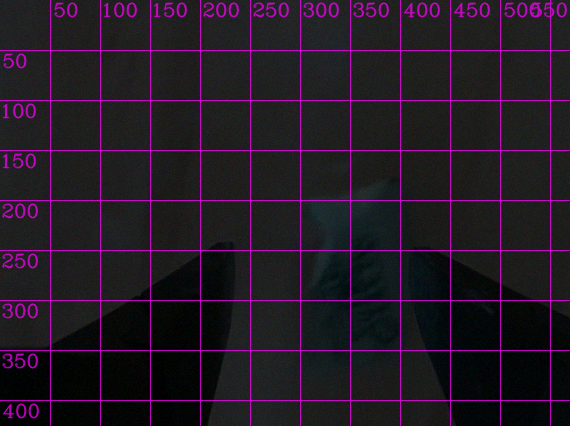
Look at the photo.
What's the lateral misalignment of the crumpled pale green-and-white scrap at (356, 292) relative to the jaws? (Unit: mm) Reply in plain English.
Best guess: 9 mm to the right.
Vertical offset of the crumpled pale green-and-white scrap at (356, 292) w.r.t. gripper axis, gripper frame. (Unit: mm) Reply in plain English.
A correction of 13 mm down.
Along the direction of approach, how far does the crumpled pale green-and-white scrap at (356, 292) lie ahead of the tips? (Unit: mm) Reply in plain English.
Still 9 mm.
